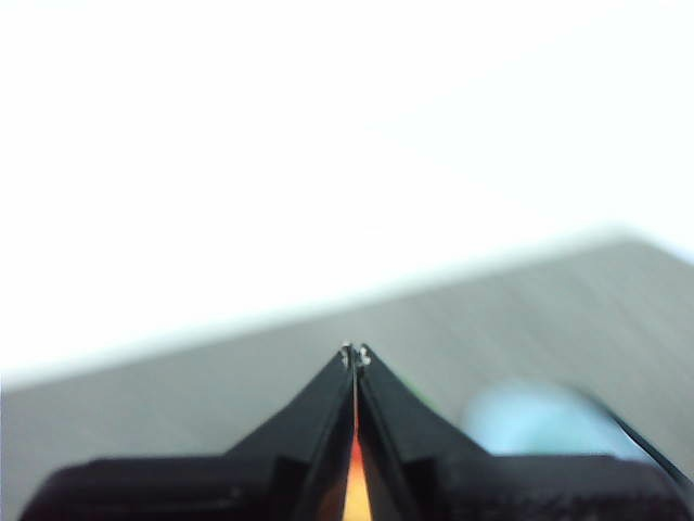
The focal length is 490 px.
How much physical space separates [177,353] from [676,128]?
1075mm

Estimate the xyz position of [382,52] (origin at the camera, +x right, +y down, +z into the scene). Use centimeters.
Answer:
(4.1, -31.3, 74.1)

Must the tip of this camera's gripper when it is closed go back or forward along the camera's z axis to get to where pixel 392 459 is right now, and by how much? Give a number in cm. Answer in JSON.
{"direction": "back", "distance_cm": 5.3}

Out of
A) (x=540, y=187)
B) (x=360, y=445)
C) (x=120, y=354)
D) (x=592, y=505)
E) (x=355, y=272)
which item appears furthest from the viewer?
(x=540, y=187)

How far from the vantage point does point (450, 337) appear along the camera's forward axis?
81.3 cm

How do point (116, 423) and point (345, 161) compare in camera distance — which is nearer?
point (116, 423)

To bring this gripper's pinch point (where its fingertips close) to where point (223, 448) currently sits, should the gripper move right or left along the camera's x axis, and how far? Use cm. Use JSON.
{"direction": "left", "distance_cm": 16.5}

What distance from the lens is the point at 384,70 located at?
753mm

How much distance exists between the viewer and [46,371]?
2.405 feet

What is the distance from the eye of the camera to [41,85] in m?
0.590

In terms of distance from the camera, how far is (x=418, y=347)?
0.793 meters

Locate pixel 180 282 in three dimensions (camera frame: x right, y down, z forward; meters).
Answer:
(-0.269, 0.033, 0.762)

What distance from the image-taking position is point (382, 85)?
761mm

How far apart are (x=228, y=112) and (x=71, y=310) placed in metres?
0.363

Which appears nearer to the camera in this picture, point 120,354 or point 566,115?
point 120,354

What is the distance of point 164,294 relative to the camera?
2.487 ft

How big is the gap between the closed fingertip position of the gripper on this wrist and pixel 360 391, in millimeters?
24

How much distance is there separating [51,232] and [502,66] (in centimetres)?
73.3

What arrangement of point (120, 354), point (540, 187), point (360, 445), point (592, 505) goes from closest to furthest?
point (592, 505)
point (360, 445)
point (120, 354)
point (540, 187)

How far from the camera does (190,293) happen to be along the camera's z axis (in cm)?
77.4

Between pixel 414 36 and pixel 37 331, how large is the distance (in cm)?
70.0

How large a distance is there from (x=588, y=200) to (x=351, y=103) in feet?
1.902

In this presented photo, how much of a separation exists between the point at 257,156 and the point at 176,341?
32.4cm

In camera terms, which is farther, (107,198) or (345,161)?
(345,161)

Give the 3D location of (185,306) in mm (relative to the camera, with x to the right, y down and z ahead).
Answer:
(-267, 72, 779)

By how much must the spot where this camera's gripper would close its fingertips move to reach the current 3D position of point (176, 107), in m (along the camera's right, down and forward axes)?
(-0.239, -0.232, 0.530)

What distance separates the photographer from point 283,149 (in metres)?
0.742
